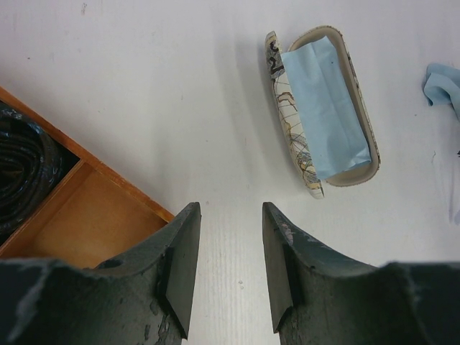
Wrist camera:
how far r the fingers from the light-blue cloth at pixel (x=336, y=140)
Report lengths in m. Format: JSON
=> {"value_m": 0.176}
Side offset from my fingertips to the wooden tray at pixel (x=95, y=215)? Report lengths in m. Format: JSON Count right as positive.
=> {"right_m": -0.111}
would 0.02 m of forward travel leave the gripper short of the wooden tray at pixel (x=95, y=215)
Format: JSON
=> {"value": true}
